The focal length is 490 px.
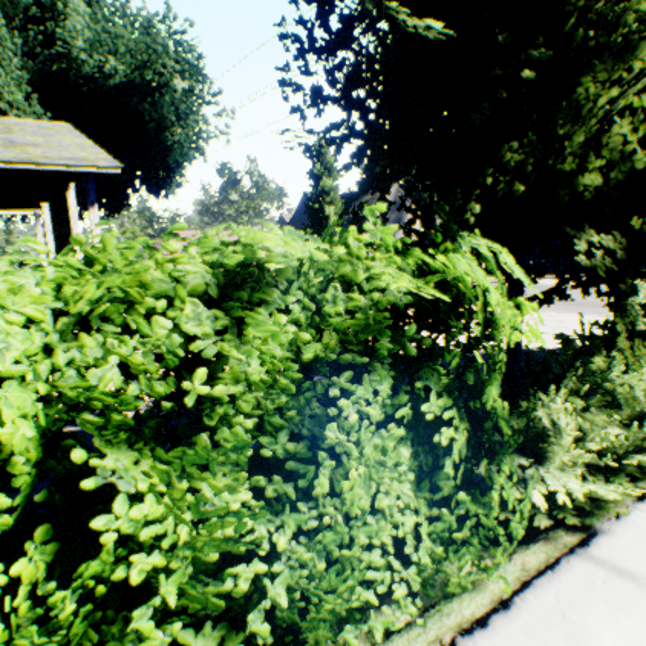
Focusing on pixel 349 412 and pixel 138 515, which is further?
pixel 349 412

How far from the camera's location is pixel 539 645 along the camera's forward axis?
2.55 m

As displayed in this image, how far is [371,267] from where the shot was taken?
2374 mm

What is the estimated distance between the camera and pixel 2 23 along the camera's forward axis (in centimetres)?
2172

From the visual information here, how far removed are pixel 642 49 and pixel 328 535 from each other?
3.39m

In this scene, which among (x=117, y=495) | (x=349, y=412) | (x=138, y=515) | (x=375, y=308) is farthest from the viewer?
(x=375, y=308)

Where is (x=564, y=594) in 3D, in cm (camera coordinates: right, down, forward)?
(147, 166, 292)

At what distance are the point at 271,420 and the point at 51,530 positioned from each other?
0.90 metres

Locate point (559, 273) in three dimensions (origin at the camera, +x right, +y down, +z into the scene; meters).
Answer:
(15.79, -3.26, 32.98)

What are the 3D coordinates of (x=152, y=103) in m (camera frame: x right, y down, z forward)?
(-8.10, -10.36, 23.65)

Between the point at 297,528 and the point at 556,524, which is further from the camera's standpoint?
the point at 556,524

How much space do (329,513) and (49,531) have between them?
108 cm

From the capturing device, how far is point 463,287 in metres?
2.49

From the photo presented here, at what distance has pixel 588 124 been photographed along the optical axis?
3.22 meters

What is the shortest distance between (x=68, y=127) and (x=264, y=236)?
1702cm

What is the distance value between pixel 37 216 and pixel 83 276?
21622 millimetres

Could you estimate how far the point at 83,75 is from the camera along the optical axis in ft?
84.5

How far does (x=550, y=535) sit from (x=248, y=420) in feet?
8.96

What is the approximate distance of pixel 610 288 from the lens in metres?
3.57

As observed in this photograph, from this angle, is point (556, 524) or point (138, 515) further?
point (556, 524)

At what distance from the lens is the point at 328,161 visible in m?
59.8

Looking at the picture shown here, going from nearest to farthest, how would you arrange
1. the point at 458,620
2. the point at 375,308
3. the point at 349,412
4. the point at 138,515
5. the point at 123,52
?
the point at 138,515, the point at 349,412, the point at 375,308, the point at 458,620, the point at 123,52

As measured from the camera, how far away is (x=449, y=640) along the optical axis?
261 centimetres
